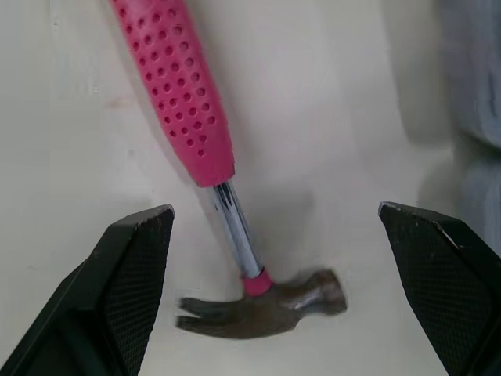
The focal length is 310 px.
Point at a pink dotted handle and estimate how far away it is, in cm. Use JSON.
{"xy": [157, 27], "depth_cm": 8.8}
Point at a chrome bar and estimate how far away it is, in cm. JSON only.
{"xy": [227, 204], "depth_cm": 11.1}
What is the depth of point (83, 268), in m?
0.063
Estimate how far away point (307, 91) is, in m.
0.105
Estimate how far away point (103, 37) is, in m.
0.092
